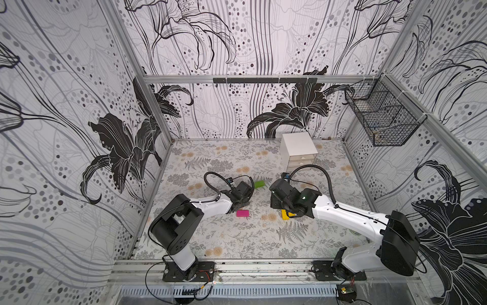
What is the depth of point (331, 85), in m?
0.994
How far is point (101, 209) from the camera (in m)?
0.708
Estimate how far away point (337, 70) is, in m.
0.928
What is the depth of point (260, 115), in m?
1.136
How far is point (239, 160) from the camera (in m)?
1.130
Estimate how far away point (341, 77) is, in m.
0.948
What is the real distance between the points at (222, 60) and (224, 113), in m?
0.311
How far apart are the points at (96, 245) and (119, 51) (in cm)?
78.2
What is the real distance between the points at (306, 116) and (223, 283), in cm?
97.2
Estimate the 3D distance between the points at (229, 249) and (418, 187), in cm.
81.8
